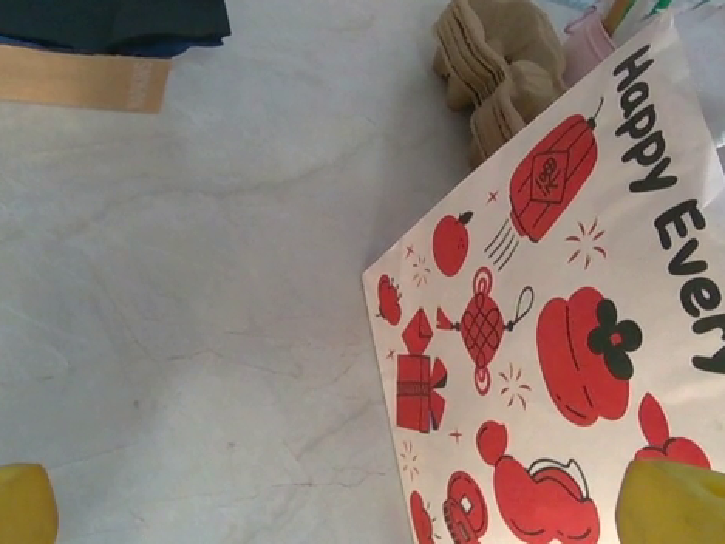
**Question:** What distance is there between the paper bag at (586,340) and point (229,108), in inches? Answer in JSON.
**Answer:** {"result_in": 13.0}

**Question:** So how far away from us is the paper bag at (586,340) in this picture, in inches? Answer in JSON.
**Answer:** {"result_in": 10.0}

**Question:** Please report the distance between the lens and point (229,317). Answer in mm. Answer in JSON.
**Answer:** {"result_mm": 394}

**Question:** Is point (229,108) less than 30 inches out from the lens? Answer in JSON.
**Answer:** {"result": true}

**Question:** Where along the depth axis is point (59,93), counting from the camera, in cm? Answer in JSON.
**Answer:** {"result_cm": 39.3}

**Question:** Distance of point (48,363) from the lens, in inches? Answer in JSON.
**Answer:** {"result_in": 13.2}

